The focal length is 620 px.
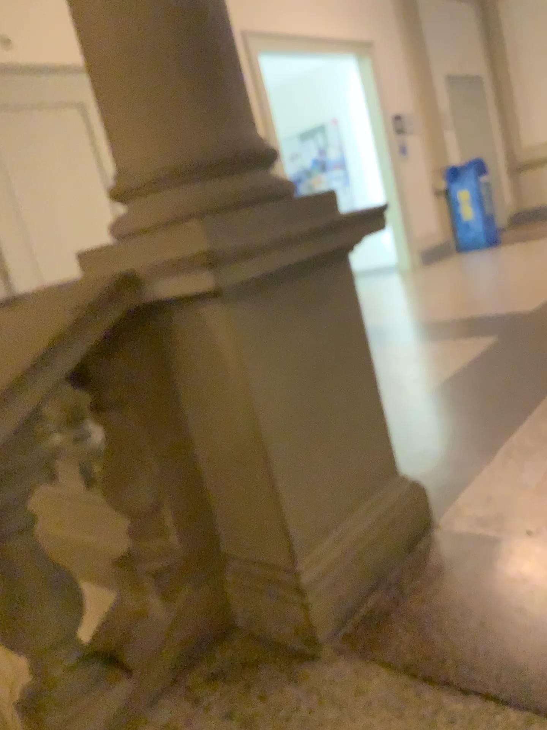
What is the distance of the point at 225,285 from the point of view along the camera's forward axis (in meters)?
1.20

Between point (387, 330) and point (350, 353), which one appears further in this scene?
point (387, 330)

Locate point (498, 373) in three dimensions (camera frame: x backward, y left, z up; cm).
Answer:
(-288, -105, -8)

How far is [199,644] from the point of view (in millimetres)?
1458

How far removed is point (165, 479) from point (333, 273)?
24.9 inches

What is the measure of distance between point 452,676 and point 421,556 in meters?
0.44

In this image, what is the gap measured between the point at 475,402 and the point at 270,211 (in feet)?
5.17

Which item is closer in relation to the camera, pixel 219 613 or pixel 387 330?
pixel 219 613

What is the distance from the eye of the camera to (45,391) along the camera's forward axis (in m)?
1.15

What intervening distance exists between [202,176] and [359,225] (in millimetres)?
379

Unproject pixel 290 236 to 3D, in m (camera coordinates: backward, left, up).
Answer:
(-1.33, -0.04, 0.26)

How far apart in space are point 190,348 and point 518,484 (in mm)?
1089

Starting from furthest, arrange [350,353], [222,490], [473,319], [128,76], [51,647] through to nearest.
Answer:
[473,319], [350,353], [222,490], [128,76], [51,647]

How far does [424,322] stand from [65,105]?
2.82 metres

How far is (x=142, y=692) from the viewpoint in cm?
134

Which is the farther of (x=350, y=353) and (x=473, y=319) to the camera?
(x=473, y=319)

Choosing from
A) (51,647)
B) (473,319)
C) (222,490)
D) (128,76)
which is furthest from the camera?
(473,319)

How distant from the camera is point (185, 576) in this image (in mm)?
1463

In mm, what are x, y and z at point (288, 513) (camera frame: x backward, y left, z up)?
(-1382, -35, -347)

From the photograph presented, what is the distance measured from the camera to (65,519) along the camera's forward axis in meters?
2.11

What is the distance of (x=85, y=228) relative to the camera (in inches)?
167

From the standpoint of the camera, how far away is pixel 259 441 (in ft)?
4.43

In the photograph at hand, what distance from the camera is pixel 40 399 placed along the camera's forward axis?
1162 mm
